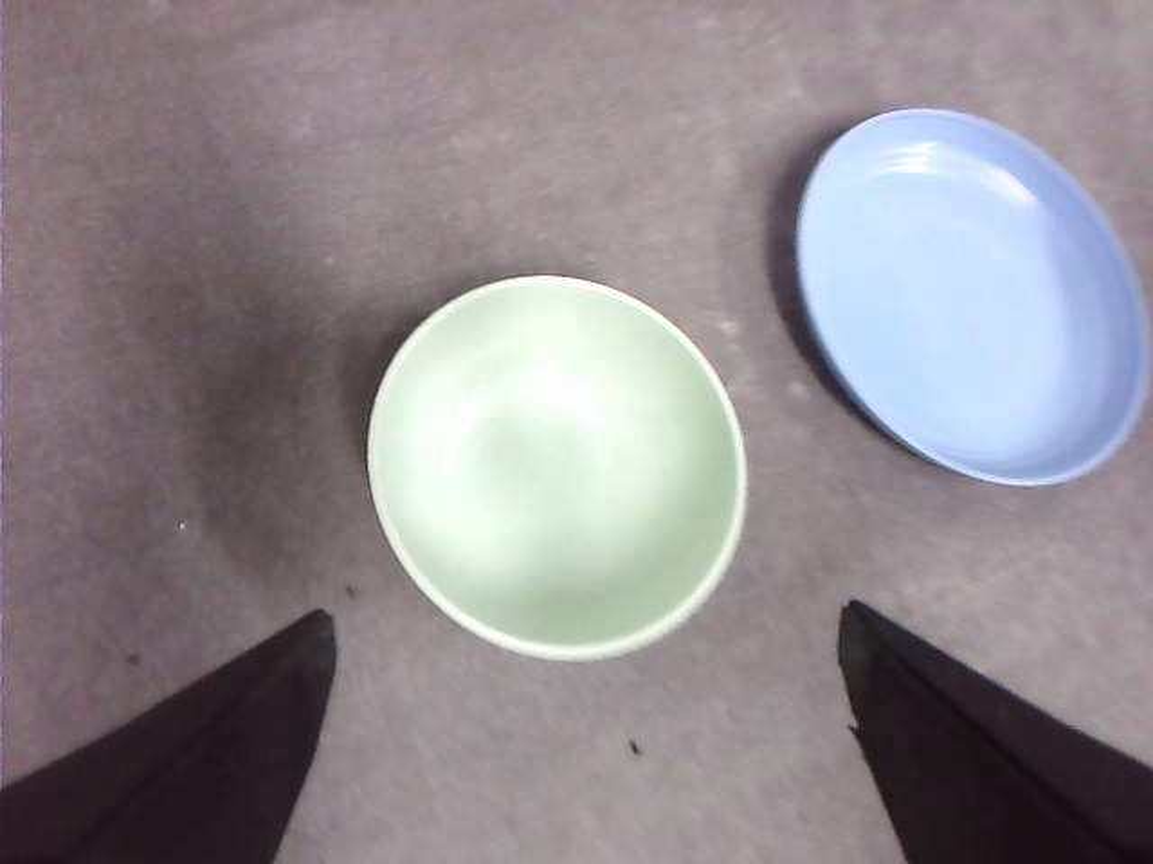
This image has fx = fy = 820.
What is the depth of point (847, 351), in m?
0.389
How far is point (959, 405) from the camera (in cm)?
40.5
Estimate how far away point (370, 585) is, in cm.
31.1
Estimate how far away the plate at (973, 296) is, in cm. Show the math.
True size ≈ 20.1 cm
Edge pixels: (851, 128), (1091, 470)
Apparent size = √((1091 − 851)² + (470 − 128)²) = 418 px
Distance = focal length × true size / apparent size = 820 × 20.1 / 418 = 39.4 cm
